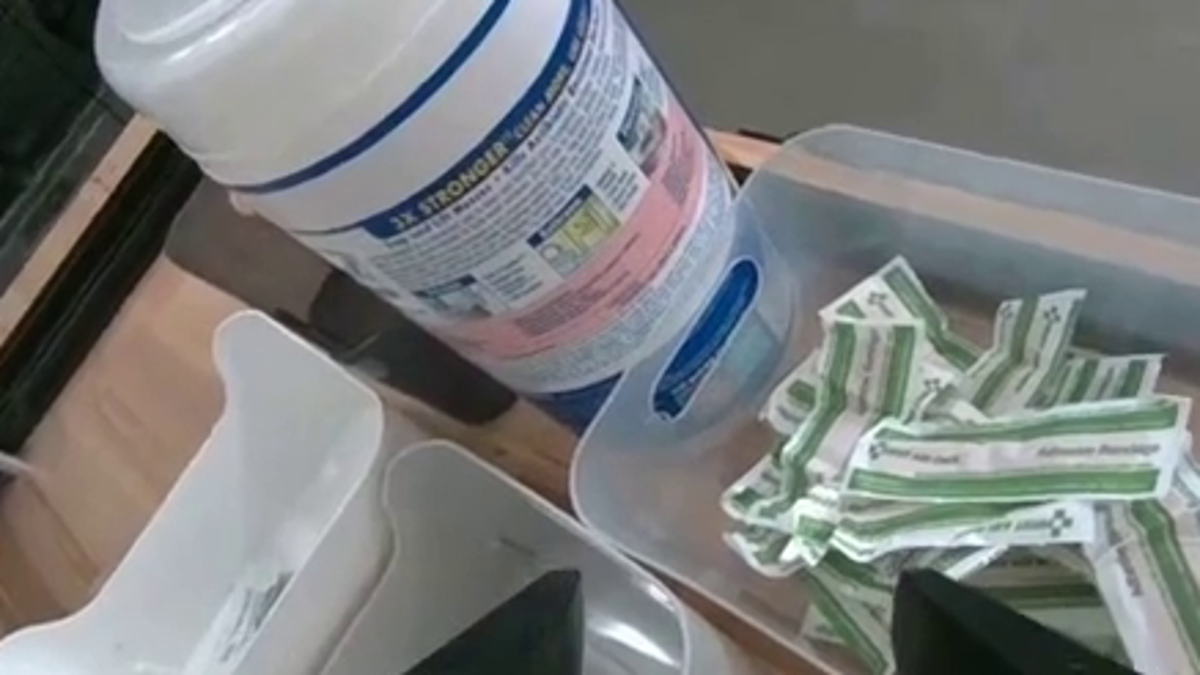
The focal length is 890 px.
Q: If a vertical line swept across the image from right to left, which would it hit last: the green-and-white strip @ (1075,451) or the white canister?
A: the white canister
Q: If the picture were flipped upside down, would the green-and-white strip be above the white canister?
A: yes
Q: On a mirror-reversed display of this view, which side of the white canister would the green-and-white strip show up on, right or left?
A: left
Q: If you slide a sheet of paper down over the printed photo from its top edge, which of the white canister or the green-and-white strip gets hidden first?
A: the white canister
